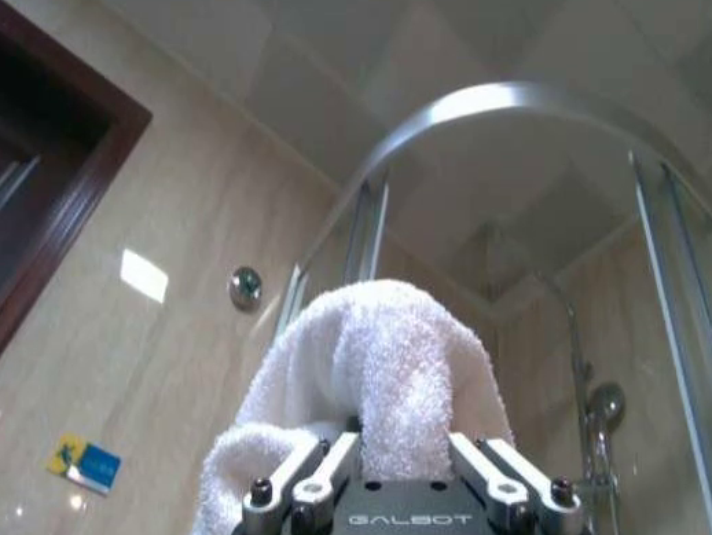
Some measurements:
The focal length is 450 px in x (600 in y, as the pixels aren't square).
If I drew a straight line from the towel seen at (391, 361) to the spot at pixel (250, 358), how long would it be?
=> 3.6 feet
In this image, which is closer: the towel seen at (391, 361) or the spot at pixel (206, 362)?
=> the towel seen at (391, 361)
depth of the spot at pixel (419, 366)
=> 0.6 feet
Give the depth of the spot at pixel (340, 101) relative to the camera.
=> 4.6 feet
is the camera less than 6.4 feet away from the spot at pixel (250, 358)
=> yes
Of the spot at pixel (693, 125) and the spot at pixel (150, 58), which one is farther from the camera?
=> the spot at pixel (150, 58)
